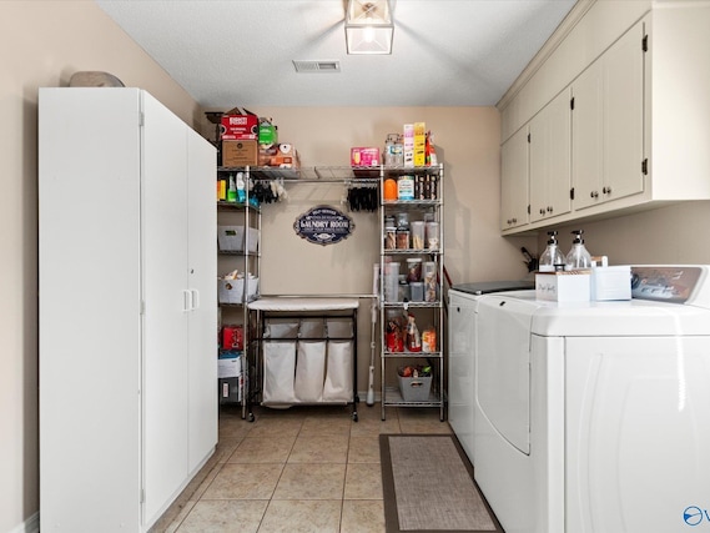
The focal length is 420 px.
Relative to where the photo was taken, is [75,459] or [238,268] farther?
[238,268]

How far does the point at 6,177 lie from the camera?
5.66 ft

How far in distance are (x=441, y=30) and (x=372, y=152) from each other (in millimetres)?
1041

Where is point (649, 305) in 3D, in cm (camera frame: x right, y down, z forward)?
(109, 14, 156)

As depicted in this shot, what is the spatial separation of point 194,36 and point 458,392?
2.79m

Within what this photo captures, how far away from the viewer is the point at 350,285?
3717 mm

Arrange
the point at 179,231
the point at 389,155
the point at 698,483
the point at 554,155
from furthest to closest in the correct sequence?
the point at 389,155, the point at 554,155, the point at 179,231, the point at 698,483

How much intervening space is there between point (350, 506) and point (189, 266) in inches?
58.8

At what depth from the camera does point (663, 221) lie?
2062 millimetres

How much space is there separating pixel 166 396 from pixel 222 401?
4.40ft

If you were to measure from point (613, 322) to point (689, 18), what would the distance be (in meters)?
1.30

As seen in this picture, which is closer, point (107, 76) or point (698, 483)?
point (698, 483)

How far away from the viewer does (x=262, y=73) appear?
3060 mm

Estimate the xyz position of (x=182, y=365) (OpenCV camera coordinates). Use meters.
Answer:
(-0.89, 0.51, 2.21)

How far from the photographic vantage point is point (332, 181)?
369 centimetres

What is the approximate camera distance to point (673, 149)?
170 centimetres

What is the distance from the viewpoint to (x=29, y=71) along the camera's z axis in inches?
72.8

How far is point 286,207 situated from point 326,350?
4.24 ft

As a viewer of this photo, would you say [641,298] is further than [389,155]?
No

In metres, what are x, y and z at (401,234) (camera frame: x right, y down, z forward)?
(0.37, -0.26, 3.33)

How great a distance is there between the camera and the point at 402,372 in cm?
339

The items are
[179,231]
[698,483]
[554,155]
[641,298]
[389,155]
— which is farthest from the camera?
[389,155]

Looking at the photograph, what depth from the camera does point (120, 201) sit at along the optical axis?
1.81m
